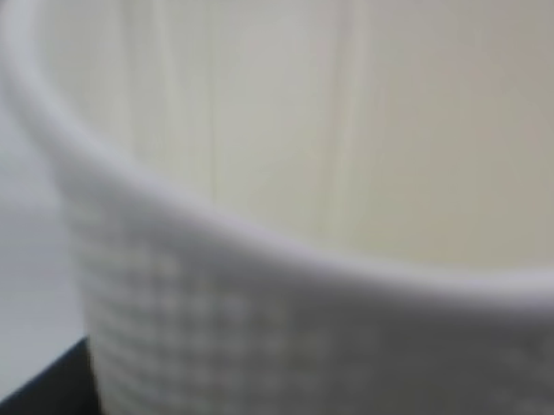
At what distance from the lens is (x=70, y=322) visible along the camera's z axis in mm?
273

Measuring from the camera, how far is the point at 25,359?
0.839ft

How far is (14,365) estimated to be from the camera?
0.253 metres

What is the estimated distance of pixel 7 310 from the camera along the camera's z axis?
27.6 cm

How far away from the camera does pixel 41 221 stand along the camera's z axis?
32.6 cm

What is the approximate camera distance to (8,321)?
0.271 meters

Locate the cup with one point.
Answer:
(370, 275)

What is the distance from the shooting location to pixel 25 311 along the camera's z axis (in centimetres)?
27.6
